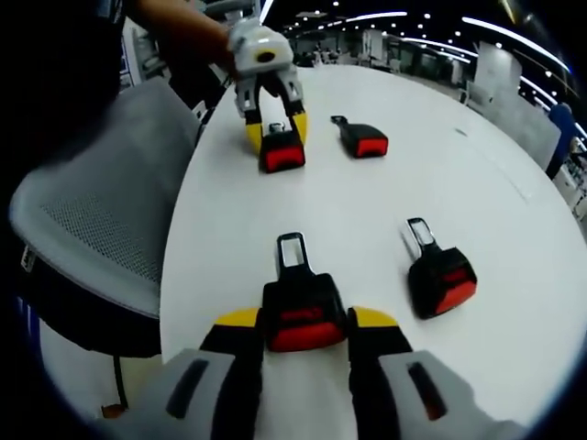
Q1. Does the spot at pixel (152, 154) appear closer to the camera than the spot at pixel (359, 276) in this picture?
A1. no

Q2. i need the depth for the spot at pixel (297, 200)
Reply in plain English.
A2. Roughly 0.194 metres from the viewpoint.

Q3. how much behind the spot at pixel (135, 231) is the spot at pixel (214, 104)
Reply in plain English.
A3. It's 0.693 metres deeper.

